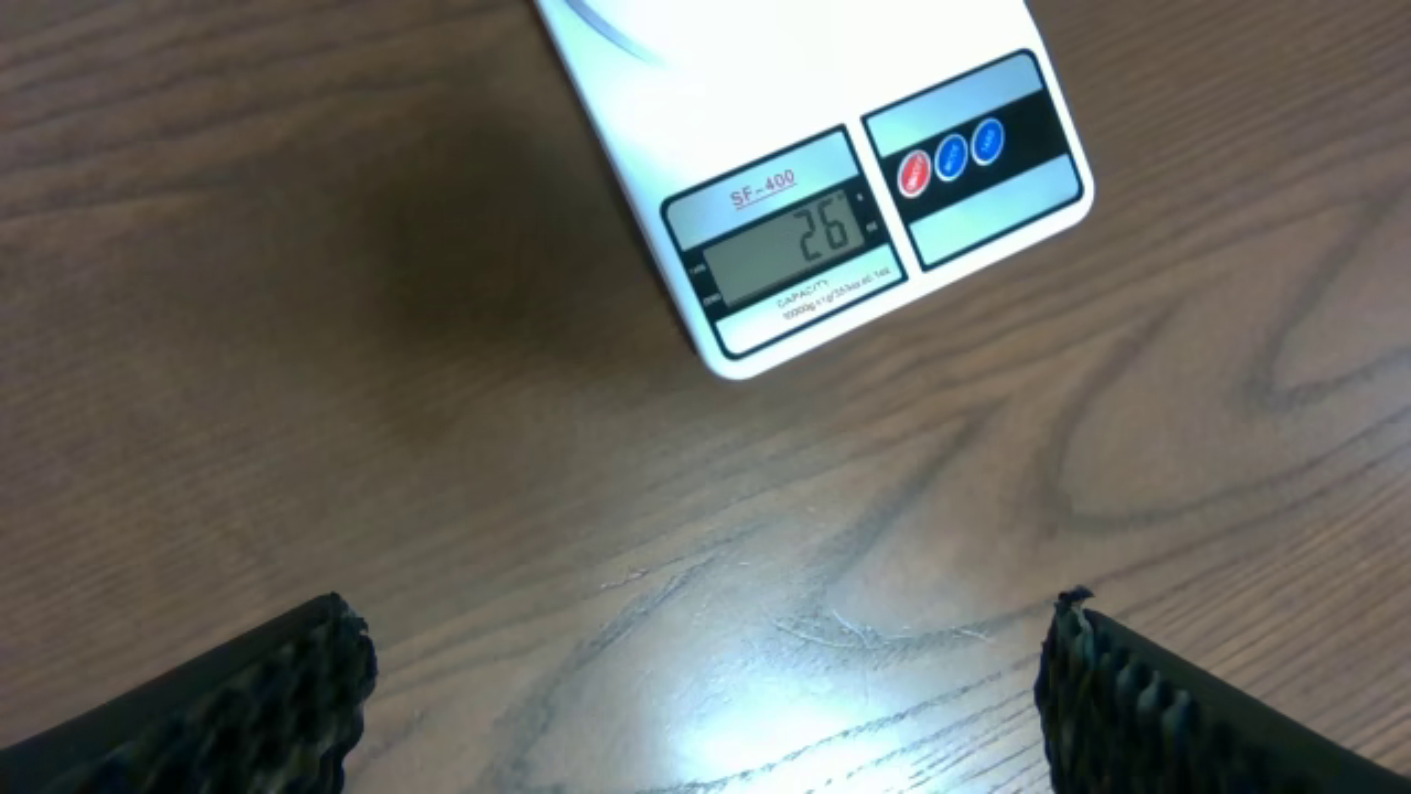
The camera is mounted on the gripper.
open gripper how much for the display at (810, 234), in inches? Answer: 0.8 inches
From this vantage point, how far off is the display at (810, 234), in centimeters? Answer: 23.2 centimeters
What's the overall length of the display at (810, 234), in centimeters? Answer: 5.1 centimeters
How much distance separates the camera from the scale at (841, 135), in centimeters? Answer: 23.3 centimeters
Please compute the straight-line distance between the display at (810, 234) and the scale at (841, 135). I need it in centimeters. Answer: 3.4 centimeters
